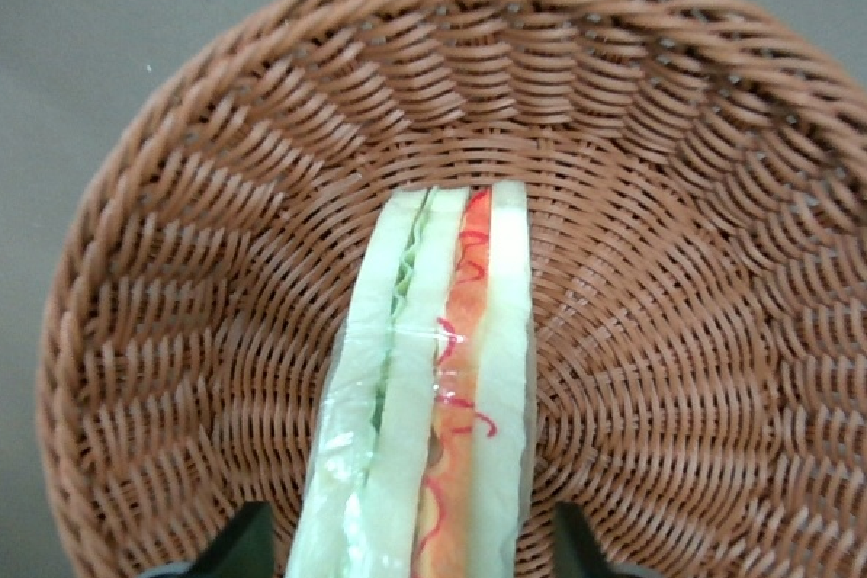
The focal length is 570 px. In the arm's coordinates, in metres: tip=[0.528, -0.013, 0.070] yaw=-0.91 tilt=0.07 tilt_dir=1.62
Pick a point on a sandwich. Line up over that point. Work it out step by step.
Sandwich: at (426, 463)
Going straight down, the gripper lands at: (416, 520)
Gap right in the picture ~ 0.006 m
Gap up in the picture ~ 0.028 m
Picture right, in the arm's axes = (cos(yaw), sin(yaw)) = (cos(-0.91), sin(-0.91)) = (0.614, -0.790)
Picture up, in the arm's axes = (-sin(yaw), cos(yaw)) = (0.790, 0.614)
Move = gap right * picture right + gap up * picture up = 0.006 * (0.614, -0.790) + 0.028 * (0.790, 0.614) = (0.026, 0.012) m
Goal = tip + move = (0.528, -0.013) + (0.026, 0.012) = (0.554, -0.001) m
Length of the move = sqrt(0.026**2 + 0.012**2) = 0.029 m
Lined up before moving (within 0.02 m)? 0.029 >= 0.02, so no
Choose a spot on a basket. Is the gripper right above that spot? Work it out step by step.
Basket: at (687, 246)
Going straight down, the gripper lands at: (416, 520)
Gap right in the picture ~ 0.093 m
Gap up in the picture ~ 0.079 m
Picture right, in the arm's axes = (cos(yaw), sin(yaw)) = (cos(-0.91), sin(-0.91)) = (0.614, -0.790)
Picture up, in the arm's axes = (-sin(yaw), cos(yaw)) = (0.790, 0.614)
Move = gap right * picture right + gap up * picture up = 0.093 * (0.614, -0.790) + 0.079 * (0.790, 0.614) = (0.120, -0.025) m
Goal = tip + move = (0.528, -0.013) + (0.120, -0.025) = (0.648, -0.038) m
Length of the move = sqrt(0.120**2 + (-0.025)**2) = 0.123 m
Lined up (within 0.02 m)? 0.123 >= 0.02, so no
